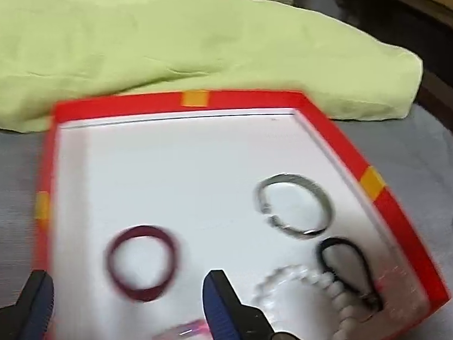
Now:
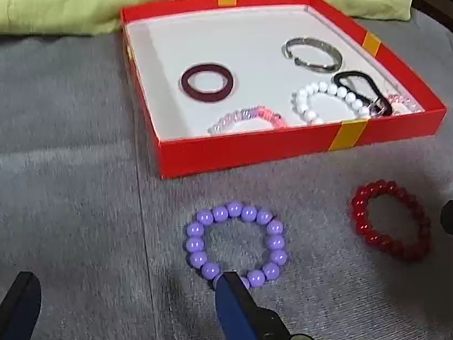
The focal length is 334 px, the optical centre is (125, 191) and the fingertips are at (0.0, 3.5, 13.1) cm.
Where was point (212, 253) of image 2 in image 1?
out of view
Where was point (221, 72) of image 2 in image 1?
[164, 243]
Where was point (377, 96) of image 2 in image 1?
[369, 285]
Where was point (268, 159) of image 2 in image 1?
out of view
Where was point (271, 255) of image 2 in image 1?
out of view
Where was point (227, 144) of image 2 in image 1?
out of view
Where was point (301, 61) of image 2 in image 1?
[279, 221]
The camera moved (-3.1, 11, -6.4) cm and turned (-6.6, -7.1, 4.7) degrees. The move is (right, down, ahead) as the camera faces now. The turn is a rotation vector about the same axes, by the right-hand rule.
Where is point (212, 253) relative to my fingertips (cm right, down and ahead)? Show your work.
Same point in image 1: out of view, so can't triangulate
Depth ≈ 17.7 cm
Right of the camera ≈ 4.8 cm
Down from the camera ≈ 3.4 cm
Offset = (right, down, depth) − fingertips = (4.8, 3.4, 17.7) − (0.0, 3.5, 13.1) = (4.8, -0.1, 4.6) cm
If I closed now, would that point be between the fingertips? no
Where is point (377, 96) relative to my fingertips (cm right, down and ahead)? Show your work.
Same point in image 1: (369, 285)
Lens distortion: too large to triangulate
Depth ≈ 21.4 cm
Right of the camera ≈ 21.2 cm
Down from the camera ≈ -8.0 cm
Offset = (right, down, depth) − fingertips = (21.2, -8.0, 21.4) − (0.0, 3.5, 13.1) = (21.2, -11.5, 8.3) cm
If I closed now, would that point be between the fingertips? no
